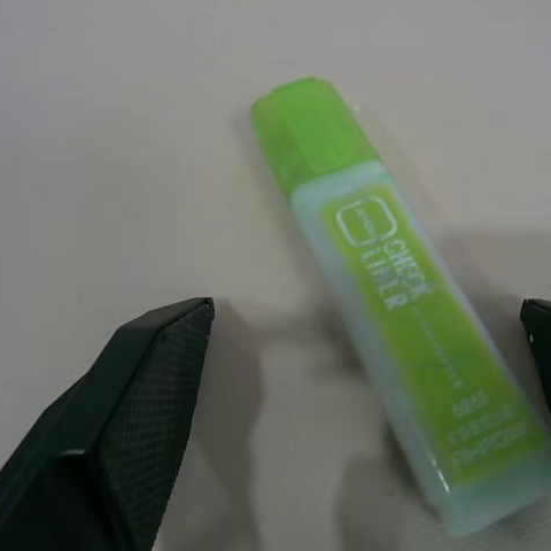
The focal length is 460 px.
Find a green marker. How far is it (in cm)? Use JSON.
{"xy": [478, 447], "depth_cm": 7.7}
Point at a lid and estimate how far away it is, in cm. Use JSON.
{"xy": [312, 138], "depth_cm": 10.2}
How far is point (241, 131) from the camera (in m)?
0.120
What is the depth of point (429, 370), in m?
0.082
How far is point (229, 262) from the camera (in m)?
0.106
